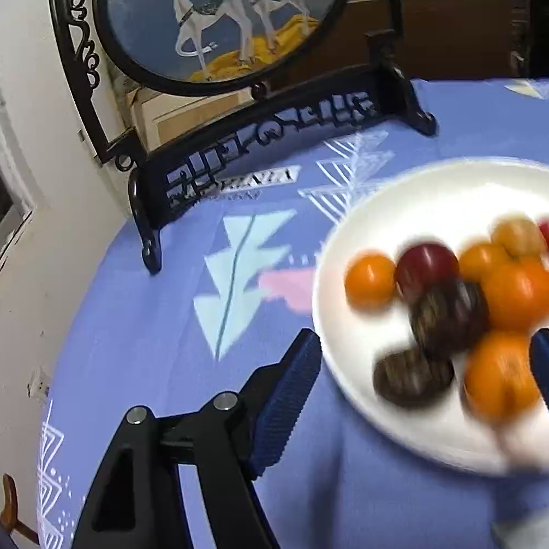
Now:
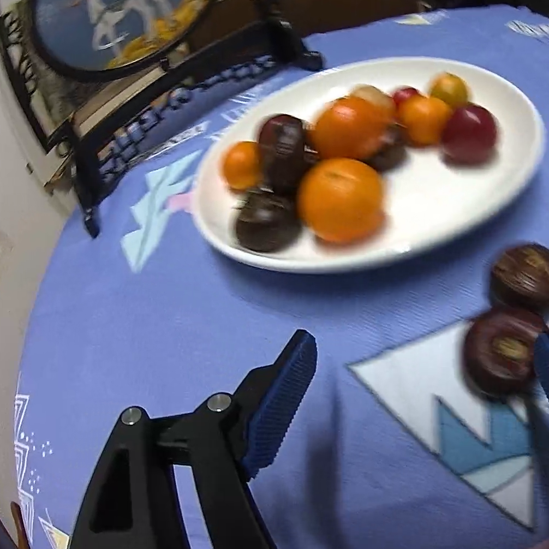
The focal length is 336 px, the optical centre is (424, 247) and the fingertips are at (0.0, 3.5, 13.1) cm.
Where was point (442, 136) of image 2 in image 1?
out of view
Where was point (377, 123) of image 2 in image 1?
out of view
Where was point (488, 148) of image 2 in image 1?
out of view
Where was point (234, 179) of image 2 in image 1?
[361, 297]
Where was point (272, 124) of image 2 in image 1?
[423, 255]
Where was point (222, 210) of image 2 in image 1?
[346, 333]
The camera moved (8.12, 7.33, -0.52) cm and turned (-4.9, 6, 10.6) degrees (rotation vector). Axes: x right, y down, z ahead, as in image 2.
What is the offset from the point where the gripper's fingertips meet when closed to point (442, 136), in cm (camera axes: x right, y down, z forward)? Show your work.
Same point in image 1: out of view, so can't triangulate
Depth: about 20.8 cm
Right of the camera: about 1.2 cm
Down from the camera: about -7.2 cm
From the fingertips = (right, down, depth) - fingertips = (1.2, -7.2, 20.8) - (0.0, 3.5, 13.1) = (1.2, -10.7, 7.7) cm
Between the fingers? no
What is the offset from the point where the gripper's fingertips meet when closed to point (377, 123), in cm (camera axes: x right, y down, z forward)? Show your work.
Same point in image 1: out of view, so can't triangulate
Depth: about 18.3 cm
Right of the camera: about -2.7 cm
Down from the camera: about -7.2 cm
From the fingertips = (right, down, depth) - fingertips = (-2.7, -7.2, 18.3) - (0.0, 3.5, 13.1) = (-2.7, -10.7, 5.2) cm
Between the fingers? no
